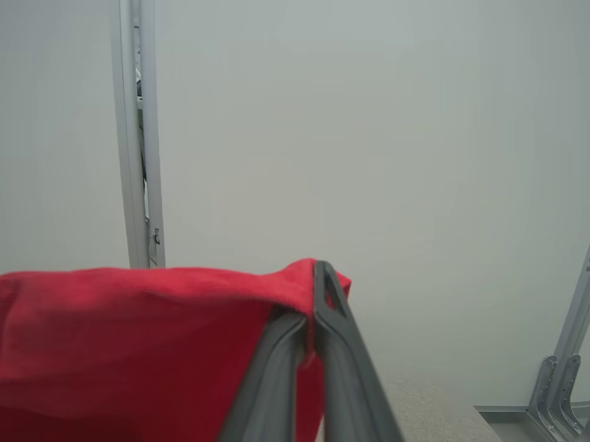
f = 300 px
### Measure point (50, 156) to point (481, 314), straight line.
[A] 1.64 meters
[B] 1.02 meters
B

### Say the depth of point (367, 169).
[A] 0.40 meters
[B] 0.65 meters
B

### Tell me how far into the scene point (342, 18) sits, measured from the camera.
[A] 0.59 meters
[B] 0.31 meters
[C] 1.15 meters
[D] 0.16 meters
A

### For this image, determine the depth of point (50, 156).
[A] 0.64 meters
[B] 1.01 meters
A

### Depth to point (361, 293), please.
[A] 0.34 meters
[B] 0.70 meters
B

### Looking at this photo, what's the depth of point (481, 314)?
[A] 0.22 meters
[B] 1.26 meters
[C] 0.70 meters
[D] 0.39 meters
C

